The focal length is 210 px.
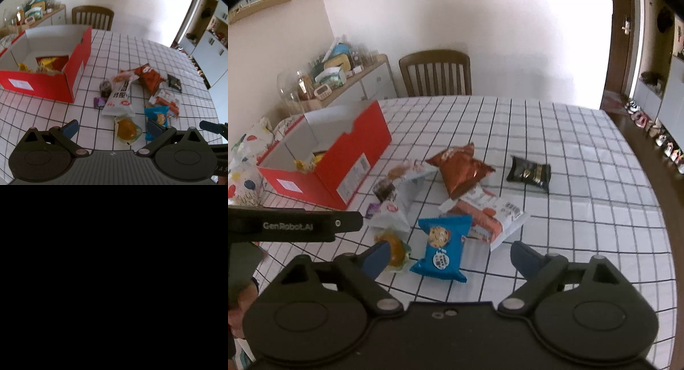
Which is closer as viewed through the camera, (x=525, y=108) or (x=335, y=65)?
(x=525, y=108)

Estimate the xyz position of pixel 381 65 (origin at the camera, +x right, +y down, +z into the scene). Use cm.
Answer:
(-39.7, -73.0, 99.4)

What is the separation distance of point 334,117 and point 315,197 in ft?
0.73

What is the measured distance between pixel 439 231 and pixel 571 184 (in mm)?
227

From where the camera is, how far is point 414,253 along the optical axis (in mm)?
272

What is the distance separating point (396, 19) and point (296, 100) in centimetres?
69.9

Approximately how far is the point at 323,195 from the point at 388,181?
0.12m

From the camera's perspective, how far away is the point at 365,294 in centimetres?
5.9

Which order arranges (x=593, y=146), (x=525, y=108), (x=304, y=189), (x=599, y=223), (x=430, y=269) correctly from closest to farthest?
(x=430, y=269) → (x=599, y=223) → (x=304, y=189) → (x=593, y=146) → (x=525, y=108)

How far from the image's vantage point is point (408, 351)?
3.9 cm

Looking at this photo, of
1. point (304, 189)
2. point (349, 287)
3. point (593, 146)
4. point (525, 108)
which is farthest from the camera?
point (525, 108)

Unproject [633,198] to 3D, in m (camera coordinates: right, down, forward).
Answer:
(0.314, 0.007, 0.265)

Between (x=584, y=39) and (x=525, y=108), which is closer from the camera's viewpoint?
(x=525, y=108)

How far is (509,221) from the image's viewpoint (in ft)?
0.82

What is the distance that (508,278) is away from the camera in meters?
0.23

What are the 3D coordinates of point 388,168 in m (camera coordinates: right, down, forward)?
(-0.120, -0.048, 0.391)

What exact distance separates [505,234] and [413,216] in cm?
13.8

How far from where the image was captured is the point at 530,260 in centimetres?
9.8

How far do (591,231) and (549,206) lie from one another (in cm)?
7.5

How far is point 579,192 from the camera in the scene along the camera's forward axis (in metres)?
0.29

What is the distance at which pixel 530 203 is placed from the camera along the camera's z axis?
11.66 inches

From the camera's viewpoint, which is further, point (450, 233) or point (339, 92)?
point (339, 92)

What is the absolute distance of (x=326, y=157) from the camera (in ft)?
0.92
